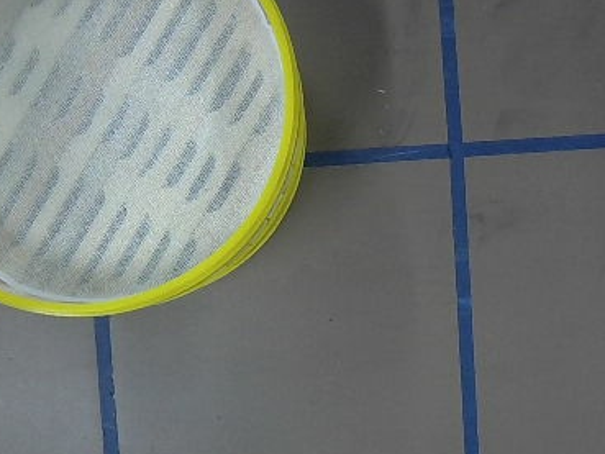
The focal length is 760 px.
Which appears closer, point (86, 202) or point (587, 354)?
point (86, 202)

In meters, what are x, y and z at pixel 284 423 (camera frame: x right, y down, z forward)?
(-0.012, 0.134, 0.514)

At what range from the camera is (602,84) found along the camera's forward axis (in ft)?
1.643

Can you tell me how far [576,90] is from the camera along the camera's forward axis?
19.75 inches

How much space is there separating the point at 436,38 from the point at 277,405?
0.270 meters

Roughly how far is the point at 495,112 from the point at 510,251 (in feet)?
0.312

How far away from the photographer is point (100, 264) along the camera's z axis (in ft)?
1.404

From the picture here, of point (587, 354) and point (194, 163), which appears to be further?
point (587, 354)

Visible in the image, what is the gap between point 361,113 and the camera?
0.508 meters

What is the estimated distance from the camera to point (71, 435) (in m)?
0.520

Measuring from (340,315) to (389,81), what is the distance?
6.34 inches

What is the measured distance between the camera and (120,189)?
0.427 meters

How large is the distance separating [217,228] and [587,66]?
10.82 inches

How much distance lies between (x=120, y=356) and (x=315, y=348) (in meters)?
0.130

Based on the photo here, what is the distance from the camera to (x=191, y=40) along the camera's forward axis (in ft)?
1.390

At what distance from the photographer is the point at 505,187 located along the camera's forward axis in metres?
0.505

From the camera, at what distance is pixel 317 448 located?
514mm

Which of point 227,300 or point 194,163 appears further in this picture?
point 227,300

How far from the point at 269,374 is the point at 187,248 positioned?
0.132 metres

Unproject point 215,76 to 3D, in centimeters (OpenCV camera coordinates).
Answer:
(-4.7, -8.2, 42.3)

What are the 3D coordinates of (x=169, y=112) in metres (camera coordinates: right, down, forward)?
(-0.072, -0.063, 0.426)
